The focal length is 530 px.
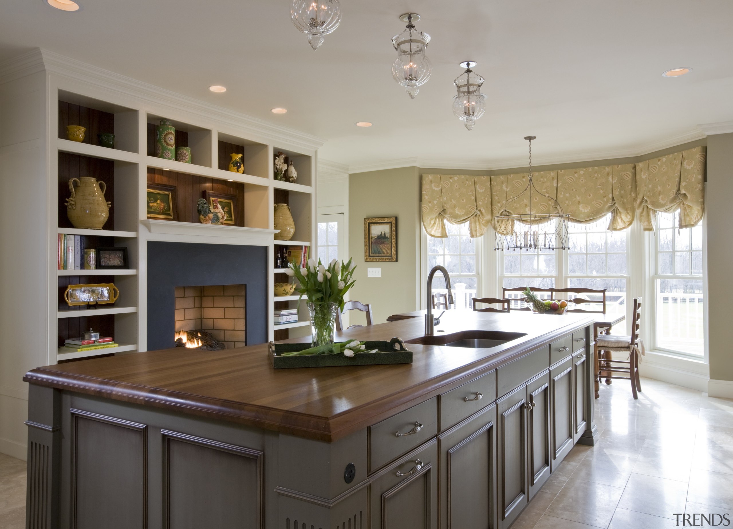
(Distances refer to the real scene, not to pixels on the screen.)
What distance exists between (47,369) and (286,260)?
12.2ft

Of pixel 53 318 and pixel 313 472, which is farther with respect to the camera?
pixel 53 318

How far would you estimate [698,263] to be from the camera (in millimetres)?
5480

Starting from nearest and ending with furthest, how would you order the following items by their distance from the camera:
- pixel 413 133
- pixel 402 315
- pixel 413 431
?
pixel 413 431 < pixel 402 315 < pixel 413 133

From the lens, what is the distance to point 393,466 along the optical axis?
147cm

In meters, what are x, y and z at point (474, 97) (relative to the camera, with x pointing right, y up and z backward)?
(0.65, 1.00, -3.17)

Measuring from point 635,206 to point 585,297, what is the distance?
118 cm

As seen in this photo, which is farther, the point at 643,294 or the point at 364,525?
the point at 643,294

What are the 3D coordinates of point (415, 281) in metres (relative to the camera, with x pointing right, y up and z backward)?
(0.61, -0.21, -6.66)

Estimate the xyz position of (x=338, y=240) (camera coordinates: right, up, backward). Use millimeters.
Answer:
(-392, 327, -7320)

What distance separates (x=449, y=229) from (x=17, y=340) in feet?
16.3

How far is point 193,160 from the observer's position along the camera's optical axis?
459 centimetres

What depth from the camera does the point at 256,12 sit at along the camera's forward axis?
2.78 metres

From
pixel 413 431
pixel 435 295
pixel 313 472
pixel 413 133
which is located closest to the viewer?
pixel 313 472

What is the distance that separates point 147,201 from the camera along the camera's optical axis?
13.5 feet

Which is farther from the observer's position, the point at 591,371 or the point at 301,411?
the point at 591,371

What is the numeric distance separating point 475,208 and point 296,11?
5.03 metres

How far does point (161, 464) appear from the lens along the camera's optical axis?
1510 mm

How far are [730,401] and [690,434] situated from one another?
1381 millimetres

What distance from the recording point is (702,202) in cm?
521

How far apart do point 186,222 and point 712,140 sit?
4910 millimetres

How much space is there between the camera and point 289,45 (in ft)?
10.5

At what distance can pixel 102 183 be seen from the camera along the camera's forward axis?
3.83 m
